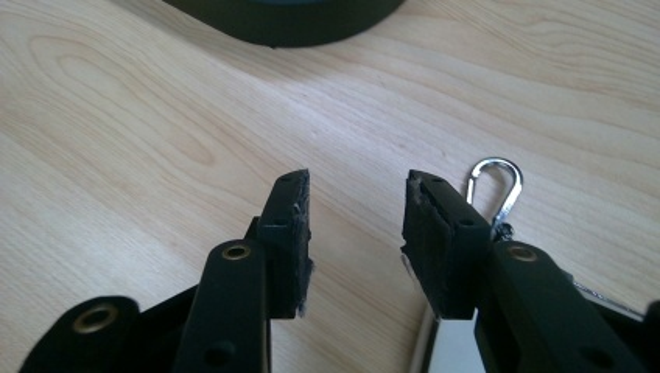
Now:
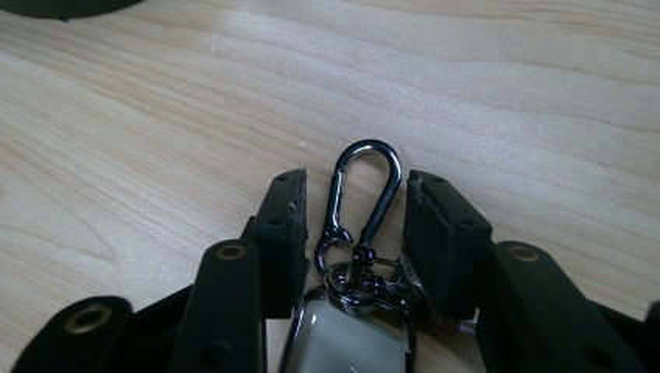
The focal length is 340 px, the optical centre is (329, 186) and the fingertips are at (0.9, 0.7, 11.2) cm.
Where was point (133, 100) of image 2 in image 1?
[320, 108]
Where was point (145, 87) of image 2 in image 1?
[329, 101]
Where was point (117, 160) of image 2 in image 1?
[303, 148]
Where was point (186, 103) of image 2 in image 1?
[359, 116]
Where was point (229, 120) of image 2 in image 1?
[391, 132]
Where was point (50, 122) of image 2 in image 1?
[256, 115]
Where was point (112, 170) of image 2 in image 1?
[299, 154]
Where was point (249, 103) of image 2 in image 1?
[406, 122]
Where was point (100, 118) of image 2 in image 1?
[294, 118]
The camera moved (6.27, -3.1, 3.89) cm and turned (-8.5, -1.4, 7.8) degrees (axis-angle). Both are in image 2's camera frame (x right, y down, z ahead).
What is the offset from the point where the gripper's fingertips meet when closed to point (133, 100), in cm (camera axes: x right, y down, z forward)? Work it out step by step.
Match in image 1: (320, 108)
Lens distortion: small
Without the rotation = (320, 108) rotated by (8.5, 1.4, -7.8) degrees = (314, 54)
Shift in x = 314 − 133 = 181 px
Pixels from centre = 314 − 329 = -15 px
Depth = (focal length × move right − pixels from centre × move ahead) / shift = (340 × 6.27 − (-15) × 3.89) / 181 = (2131.8 − (-58.35)) / 181 = 2190.15 / 181 = 12.1 cm
Right of the camera = (x − centre x) × depth / focal length = (133 − 329) × 12.1 / 340 = -7.0 cm
Down from the camera = (y − centre y) × depth / focal length = (100 − 186) × 12.1 / 340 = -3.1 cm
Offset = (right, down, depth) − fingertips = (-7.0, -3.1, 12.1) − (0.9, 0.7, 11.2) = (-7.9, -3.8, 0.9) cm
Between the fingers? no
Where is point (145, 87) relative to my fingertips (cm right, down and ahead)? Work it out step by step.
Match in image 1: (329, 101)
Lens distortion: small
Without the rotation = (329, 101) rotated by (8.5, 1.4, -7.8) degrees = (322, 45)
Shift in x = 322 − 145 = 177 px
Pixels from centre = 322 − 329 = -7 px
Depth = (focal length × move right − pixels from centre × move ahead) / shift = (340 × 6.27 − (-7) × 3.89) / 177 = (2131.8 − (-27.23)) / 177 = 2159.03 / 177 = 12.2 cm
Right of the camera = (x − centre x) × depth / focal length = (145 − 329) × 12.2 / 340 = -6.6 cm
Down from the camera = (y − centre y) × depth / focal length = (87 − 186) × 12.2 / 340 = -3.6 cm
Offset = (right, down, depth) − fingertips = (-6.6, -3.6, 12.2) − (0.9, 0.7, 11.2) = (-7.5, -4.3, 1.0) cm
Between the fingers? no
